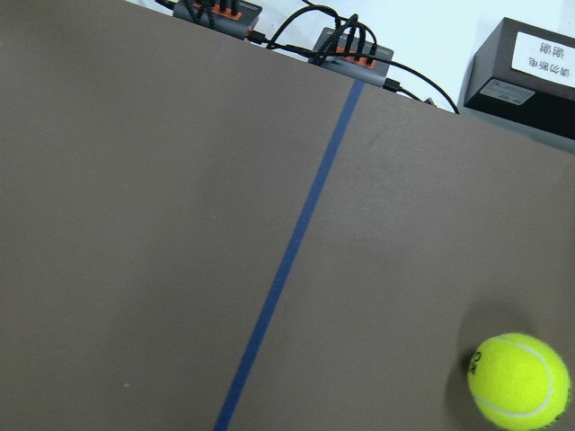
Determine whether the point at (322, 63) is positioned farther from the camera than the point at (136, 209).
yes
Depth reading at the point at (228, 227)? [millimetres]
370 mm, roughly.
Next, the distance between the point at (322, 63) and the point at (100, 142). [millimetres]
It's about 258 mm.
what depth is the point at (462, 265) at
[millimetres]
About 373 mm.
